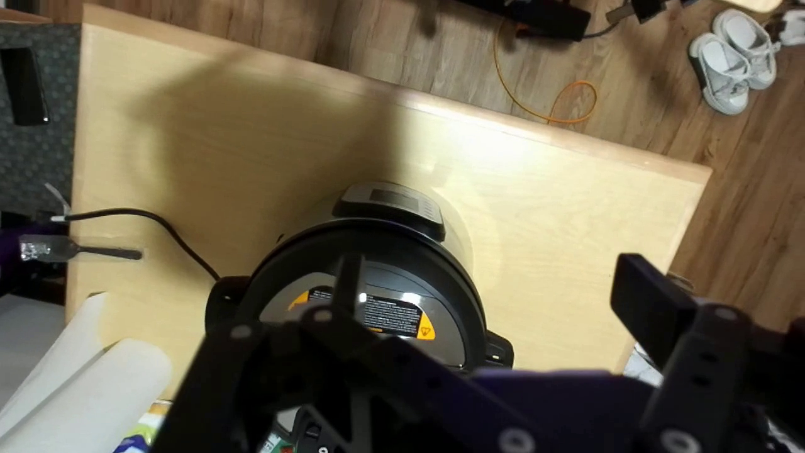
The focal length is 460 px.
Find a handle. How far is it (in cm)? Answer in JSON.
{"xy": [127, 253], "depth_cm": 70.7}
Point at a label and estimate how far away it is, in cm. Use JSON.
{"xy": [395, 316], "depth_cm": 43.8}
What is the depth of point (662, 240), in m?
0.692
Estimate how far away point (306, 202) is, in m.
0.687
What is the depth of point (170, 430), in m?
0.080
